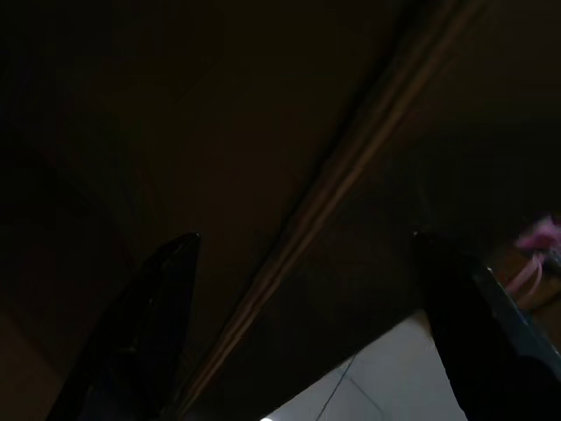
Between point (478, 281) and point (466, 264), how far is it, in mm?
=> 6 mm
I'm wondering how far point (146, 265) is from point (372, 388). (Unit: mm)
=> 947 mm
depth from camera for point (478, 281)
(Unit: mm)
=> 76 mm
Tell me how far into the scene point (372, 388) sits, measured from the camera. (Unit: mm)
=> 887 mm
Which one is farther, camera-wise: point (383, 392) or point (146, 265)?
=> point (383, 392)
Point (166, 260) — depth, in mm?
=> 88 mm
